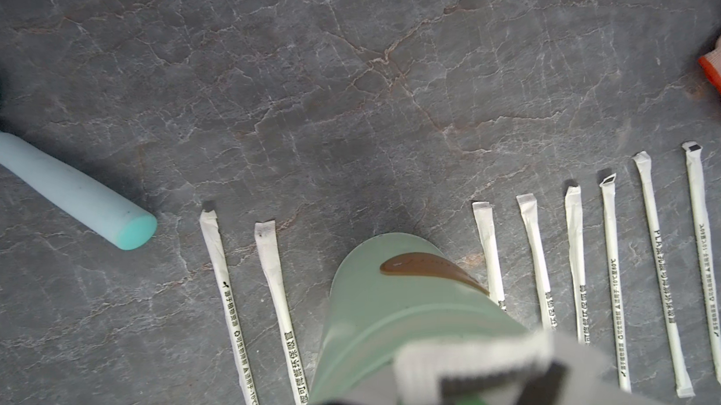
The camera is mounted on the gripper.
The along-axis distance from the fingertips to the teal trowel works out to 10 centimetres.
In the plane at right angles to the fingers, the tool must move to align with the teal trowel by 17 centimetres to the left and 1 centimetre up.
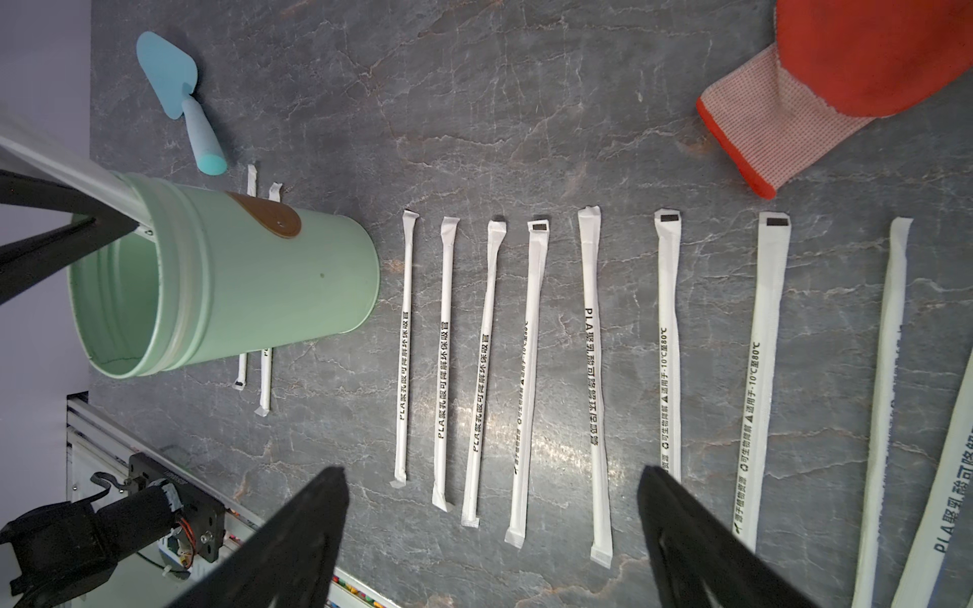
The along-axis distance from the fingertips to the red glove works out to 14 centimetres.
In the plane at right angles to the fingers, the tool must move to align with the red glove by 19 centimetres to the right and 11 centimetres up.
